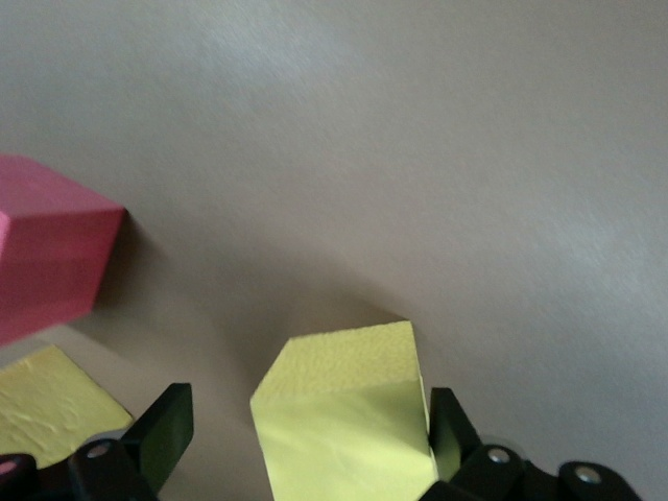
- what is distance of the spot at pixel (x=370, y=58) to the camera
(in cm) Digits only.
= 17.0
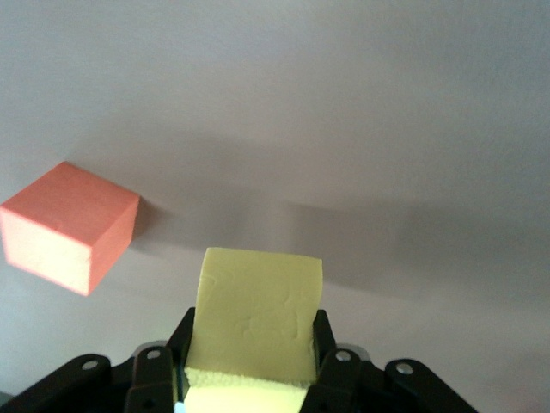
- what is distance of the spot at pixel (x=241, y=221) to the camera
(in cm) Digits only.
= 24.7
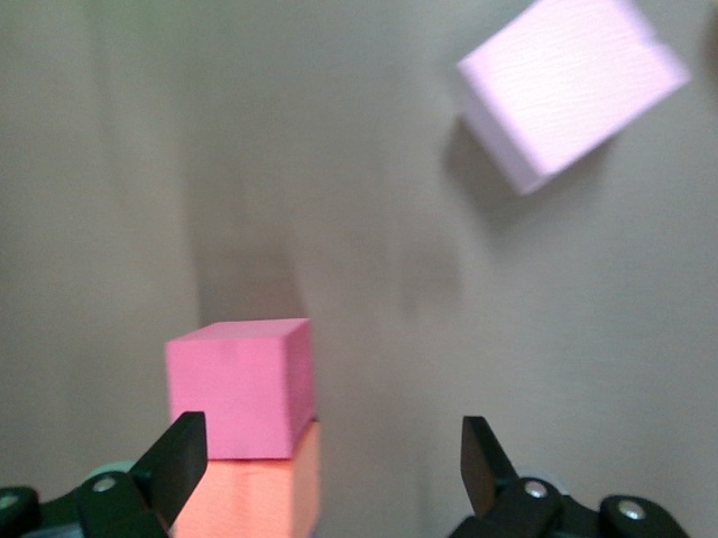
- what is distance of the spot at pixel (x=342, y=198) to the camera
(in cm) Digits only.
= 25.3
